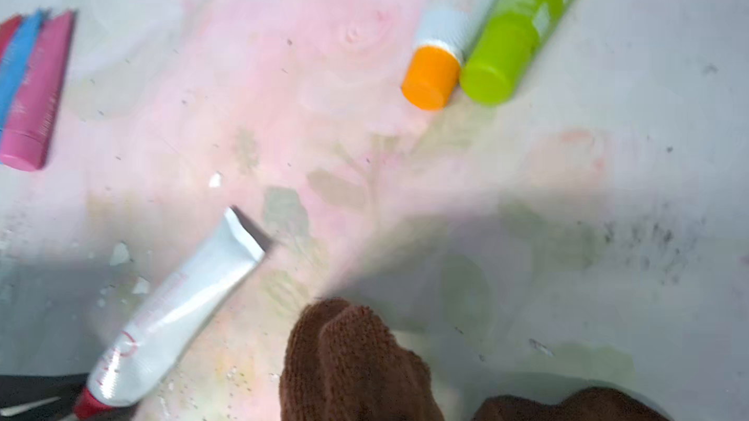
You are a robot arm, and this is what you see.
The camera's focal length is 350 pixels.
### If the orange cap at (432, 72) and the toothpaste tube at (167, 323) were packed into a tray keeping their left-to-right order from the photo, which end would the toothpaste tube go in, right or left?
left

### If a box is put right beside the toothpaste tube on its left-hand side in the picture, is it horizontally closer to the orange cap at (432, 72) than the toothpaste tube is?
no

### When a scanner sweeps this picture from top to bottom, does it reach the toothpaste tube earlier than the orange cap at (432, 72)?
no

